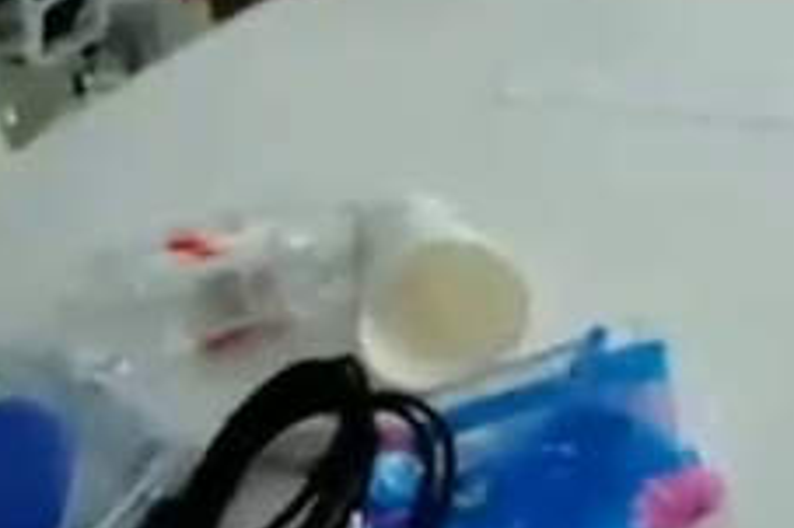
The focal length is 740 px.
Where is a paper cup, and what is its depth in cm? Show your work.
Pixel: (445, 291)
Opposite edges: (365, 293), (529, 293)
Size in pixels = 529 - 365 = 164 px
Physical size ≈ 6.6 cm
Depth = focal length · physical size / size in pixels = 740 · 6.6 / 164 = 29.8 cm
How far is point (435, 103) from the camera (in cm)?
56.2
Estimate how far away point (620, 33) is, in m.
0.651
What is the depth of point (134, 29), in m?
2.683
